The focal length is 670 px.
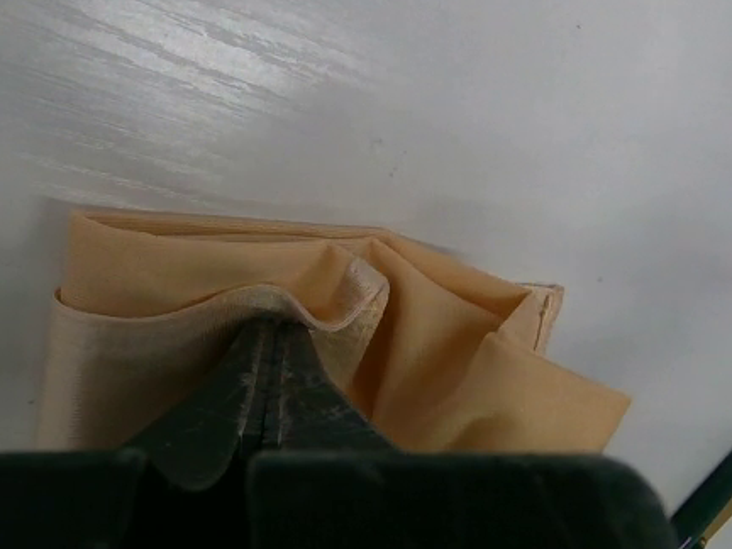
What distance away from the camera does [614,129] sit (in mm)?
200

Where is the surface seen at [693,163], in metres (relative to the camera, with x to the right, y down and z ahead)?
(0.110, -0.037, 0.232)

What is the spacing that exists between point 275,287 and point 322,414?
5.1cm

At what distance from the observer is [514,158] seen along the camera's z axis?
0.180 meters

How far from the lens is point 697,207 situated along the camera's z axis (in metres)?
0.245

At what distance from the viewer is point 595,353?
24.1 centimetres

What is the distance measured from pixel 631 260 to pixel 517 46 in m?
0.098

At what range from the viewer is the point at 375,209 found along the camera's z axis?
159 millimetres

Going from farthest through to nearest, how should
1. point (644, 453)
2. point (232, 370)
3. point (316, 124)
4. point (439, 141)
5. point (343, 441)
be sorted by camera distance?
point (644, 453)
point (439, 141)
point (316, 124)
point (232, 370)
point (343, 441)

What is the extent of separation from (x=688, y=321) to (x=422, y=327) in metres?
0.162

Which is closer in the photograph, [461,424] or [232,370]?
[232,370]

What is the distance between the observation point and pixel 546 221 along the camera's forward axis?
0.198m

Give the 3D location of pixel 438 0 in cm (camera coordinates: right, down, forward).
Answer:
(1.6, -6.1, 14.7)

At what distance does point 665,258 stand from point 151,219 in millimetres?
189

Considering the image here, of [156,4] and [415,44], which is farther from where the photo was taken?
[415,44]

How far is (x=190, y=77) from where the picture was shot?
12.1 cm

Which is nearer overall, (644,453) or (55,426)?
(55,426)

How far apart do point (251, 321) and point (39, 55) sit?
63mm

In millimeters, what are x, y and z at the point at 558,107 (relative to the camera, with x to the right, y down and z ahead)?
(51, -45, 183)

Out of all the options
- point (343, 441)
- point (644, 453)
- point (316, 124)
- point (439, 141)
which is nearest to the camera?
point (343, 441)

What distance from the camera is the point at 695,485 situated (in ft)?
1.126

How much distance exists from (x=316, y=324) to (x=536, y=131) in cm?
8.4

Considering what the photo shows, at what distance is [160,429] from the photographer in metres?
0.084
